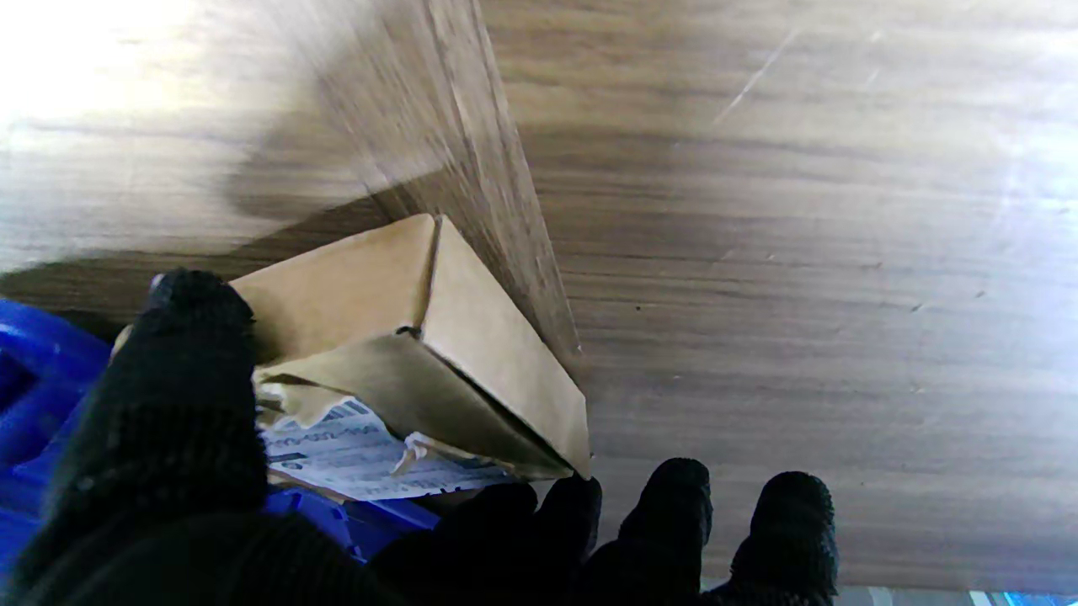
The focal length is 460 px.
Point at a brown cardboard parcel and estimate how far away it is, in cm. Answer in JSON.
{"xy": [391, 325], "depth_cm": 7.9}
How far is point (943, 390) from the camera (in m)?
0.157
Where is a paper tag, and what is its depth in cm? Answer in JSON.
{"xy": [338, 455], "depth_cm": 12.0}
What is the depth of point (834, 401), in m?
0.166
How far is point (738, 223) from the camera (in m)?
0.109
